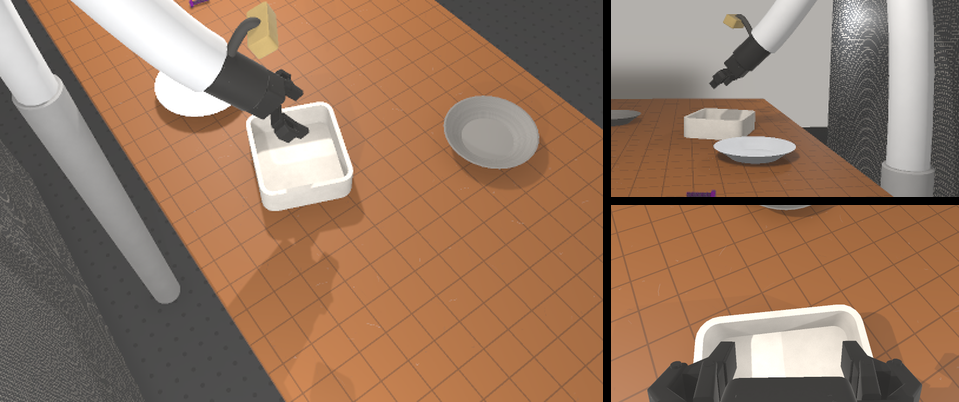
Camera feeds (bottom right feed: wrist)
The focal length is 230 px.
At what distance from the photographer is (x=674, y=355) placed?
10.52 inches

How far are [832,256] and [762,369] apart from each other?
17.9 cm

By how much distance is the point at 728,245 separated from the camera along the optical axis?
0.336m

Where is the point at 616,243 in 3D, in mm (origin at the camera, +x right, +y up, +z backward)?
(-230, 83, -338)

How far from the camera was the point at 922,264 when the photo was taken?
0.320 meters

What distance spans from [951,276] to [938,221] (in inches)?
4.31

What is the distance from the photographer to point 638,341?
275 mm

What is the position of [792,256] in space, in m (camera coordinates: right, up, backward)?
(0.011, 0.067, -0.327)

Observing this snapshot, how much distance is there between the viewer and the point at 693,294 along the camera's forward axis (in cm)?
30.1

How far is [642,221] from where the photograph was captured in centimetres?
35.6

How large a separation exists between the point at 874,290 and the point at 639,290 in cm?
29.7

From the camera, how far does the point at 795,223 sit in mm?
355

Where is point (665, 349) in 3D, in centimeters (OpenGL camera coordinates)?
(-13.0, -5.0, -27.1)

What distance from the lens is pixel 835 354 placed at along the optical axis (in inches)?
10.30

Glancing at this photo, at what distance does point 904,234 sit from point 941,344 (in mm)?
173

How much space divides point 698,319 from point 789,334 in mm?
108

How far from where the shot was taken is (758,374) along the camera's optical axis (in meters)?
0.254
